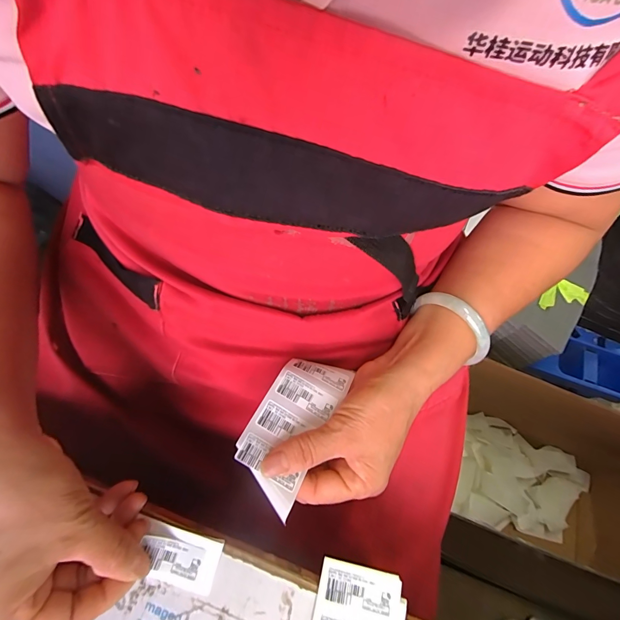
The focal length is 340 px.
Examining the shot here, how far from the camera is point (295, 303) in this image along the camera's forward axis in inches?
9.93

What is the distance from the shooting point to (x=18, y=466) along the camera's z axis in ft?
0.597

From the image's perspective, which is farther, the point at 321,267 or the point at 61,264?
the point at 61,264

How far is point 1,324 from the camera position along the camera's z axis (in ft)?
0.720

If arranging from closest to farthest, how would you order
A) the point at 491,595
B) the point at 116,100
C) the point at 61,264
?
the point at 116,100
the point at 61,264
the point at 491,595

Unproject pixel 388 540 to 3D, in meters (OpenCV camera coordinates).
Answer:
(0.071, 0.209, 0.306)

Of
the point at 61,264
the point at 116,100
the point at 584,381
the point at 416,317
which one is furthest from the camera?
the point at 584,381

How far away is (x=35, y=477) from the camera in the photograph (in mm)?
185

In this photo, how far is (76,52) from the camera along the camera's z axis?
13.1cm

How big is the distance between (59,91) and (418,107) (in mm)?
152

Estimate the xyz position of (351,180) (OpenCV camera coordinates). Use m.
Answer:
(0.022, -0.068, 0.178)

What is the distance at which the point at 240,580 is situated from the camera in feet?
0.759

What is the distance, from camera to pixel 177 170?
0.164 metres

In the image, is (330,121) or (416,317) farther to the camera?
(416,317)

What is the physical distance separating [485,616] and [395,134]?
37.58 inches

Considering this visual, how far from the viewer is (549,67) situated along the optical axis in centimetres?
13.7

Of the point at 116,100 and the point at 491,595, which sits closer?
the point at 116,100

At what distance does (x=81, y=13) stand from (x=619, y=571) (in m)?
1.211

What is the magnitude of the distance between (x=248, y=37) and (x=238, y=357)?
0.671 feet

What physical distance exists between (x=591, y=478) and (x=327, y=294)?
1.070 m

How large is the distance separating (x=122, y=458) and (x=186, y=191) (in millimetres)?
284

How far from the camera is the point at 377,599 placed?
0.223m

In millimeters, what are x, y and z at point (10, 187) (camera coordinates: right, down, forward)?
(-235, -96, 265)
